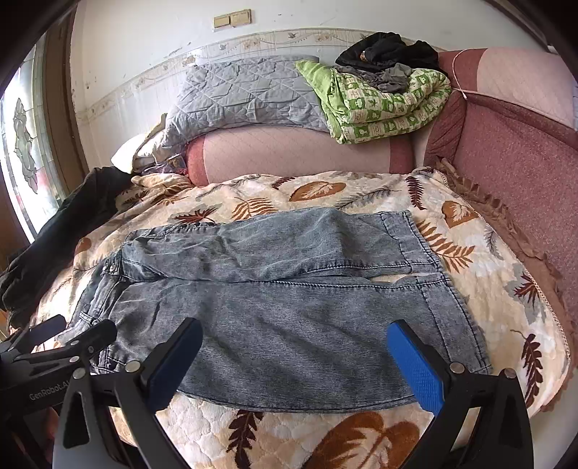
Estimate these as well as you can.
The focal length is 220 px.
Pixel (309, 333) appears at a camera distance of 238 mm.
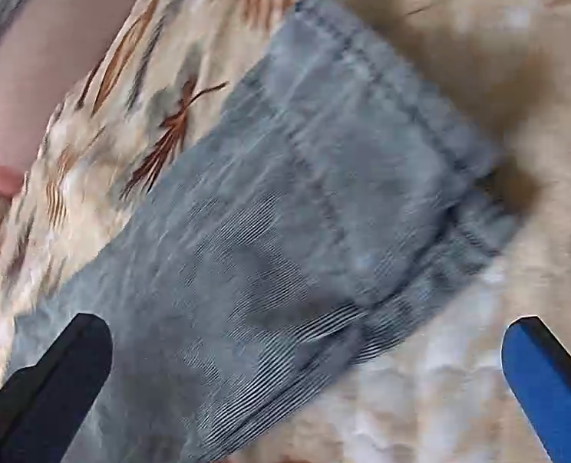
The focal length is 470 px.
Pixel (218, 11) appears at a camera distance of 360 mm.
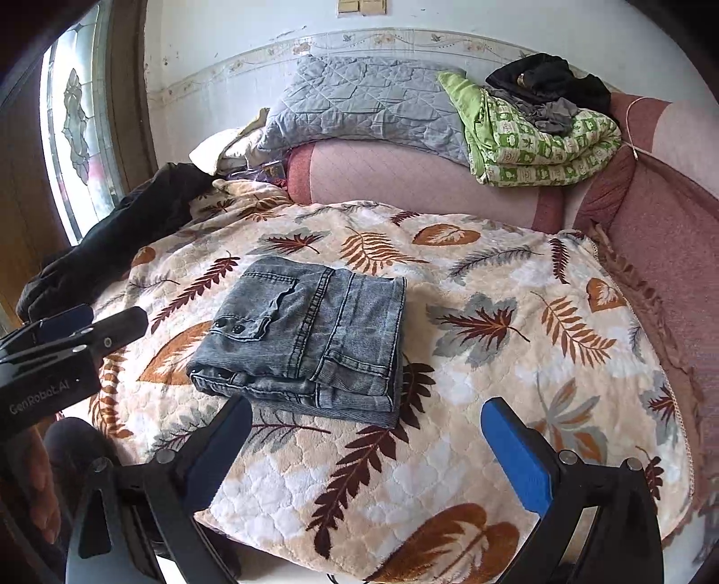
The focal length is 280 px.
Pixel (227, 524) appears at a camera distance of 182 mm.
